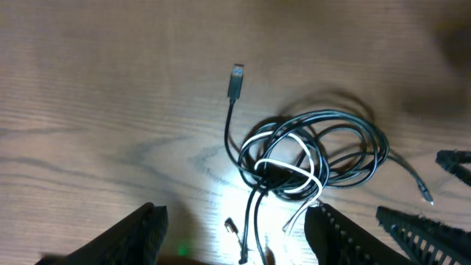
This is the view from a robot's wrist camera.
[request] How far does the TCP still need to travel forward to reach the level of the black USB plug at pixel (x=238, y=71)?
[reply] Roughly 0.225 meters
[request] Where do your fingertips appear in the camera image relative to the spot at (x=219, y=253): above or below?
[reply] Above
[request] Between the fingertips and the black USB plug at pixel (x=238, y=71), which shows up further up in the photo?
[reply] The black USB plug at pixel (x=238, y=71)
